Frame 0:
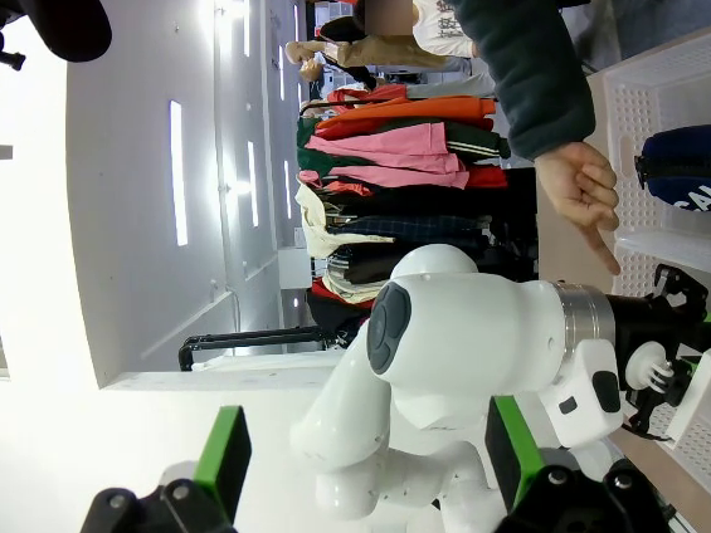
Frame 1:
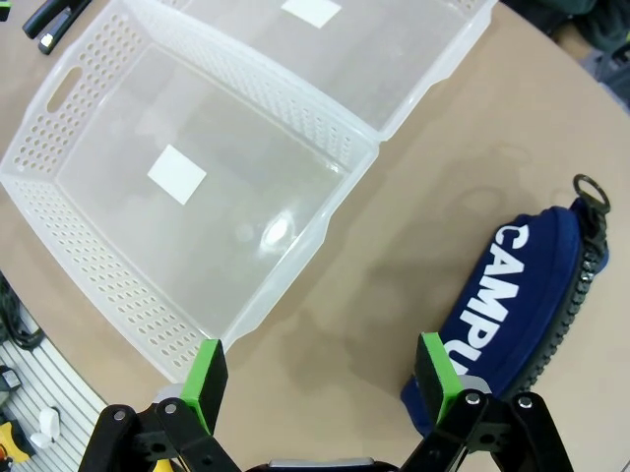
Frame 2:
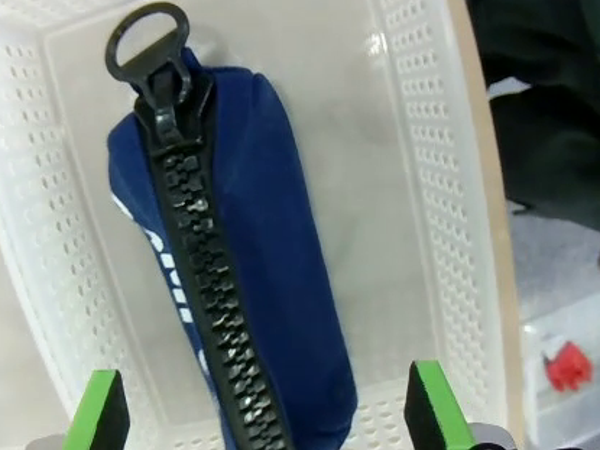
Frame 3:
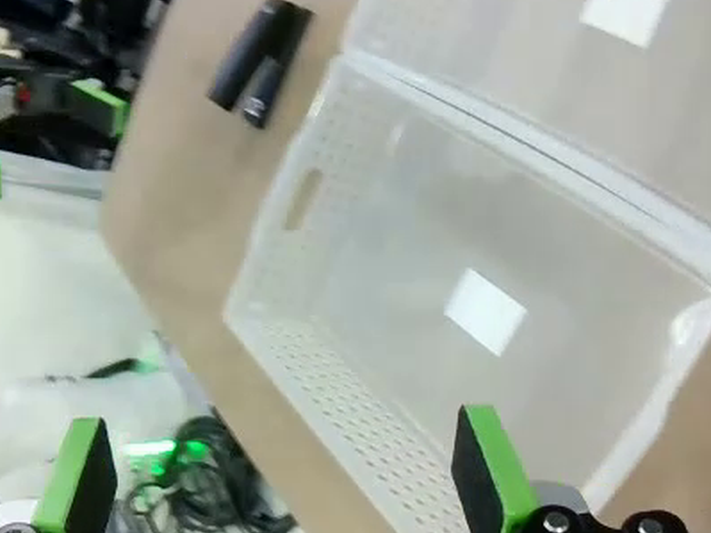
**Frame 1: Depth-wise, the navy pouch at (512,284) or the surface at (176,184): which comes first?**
Going with the navy pouch at (512,284).

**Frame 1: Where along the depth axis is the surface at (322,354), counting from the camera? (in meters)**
Approximately 0.29 metres.

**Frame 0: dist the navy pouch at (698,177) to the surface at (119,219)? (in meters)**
2.53 metres or so.

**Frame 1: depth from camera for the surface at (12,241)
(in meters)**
About 0.31 metres from the camera.

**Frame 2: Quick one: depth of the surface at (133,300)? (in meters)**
Looks like 0.30 metres.

